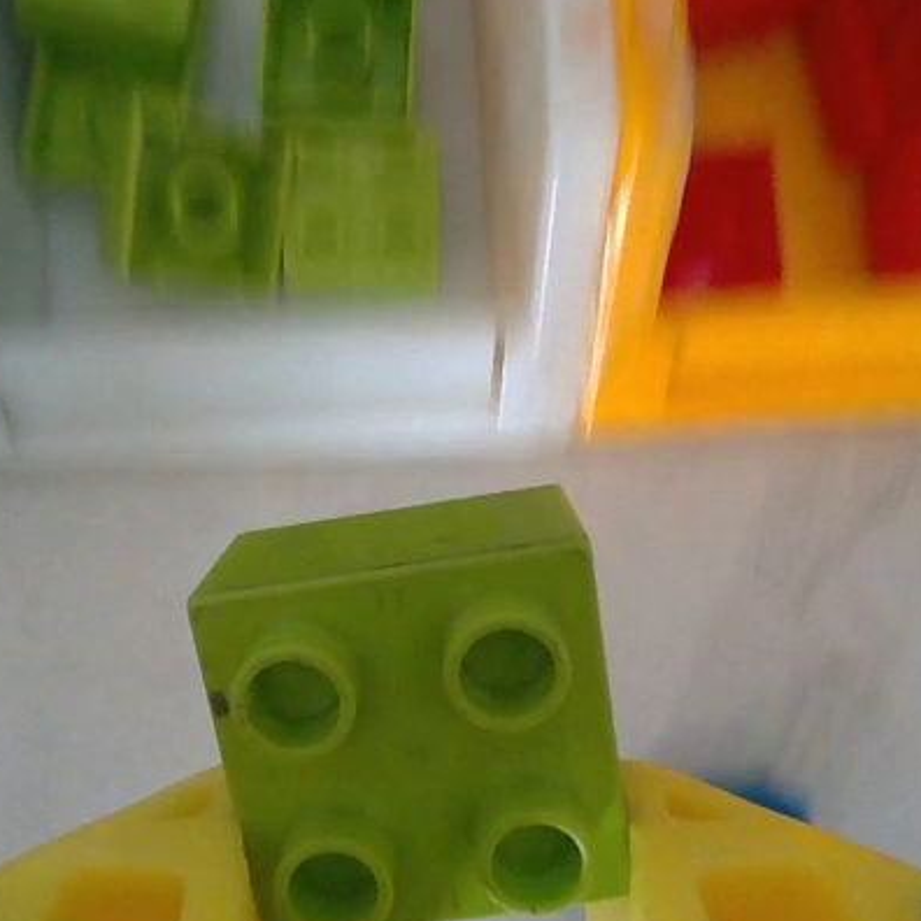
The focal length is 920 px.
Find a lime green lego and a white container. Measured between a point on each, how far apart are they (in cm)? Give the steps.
Lime green lego: pixel (405, 659), depth ≈ 7.5 cm
White container: pixel (17, 350), depth ≈ 15.6 cm
Difference in the image plane ≈ 7.8 cm
Depth difference = 15.6 - 7.5 = 8.1 cm
Straight-line distance = √(difference in the image plane² + depth difference²) = √(7.8² + 8.1²) = 11.2 cm
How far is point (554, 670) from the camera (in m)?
0.07
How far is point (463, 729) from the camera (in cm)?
7.6
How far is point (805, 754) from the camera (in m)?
0.21
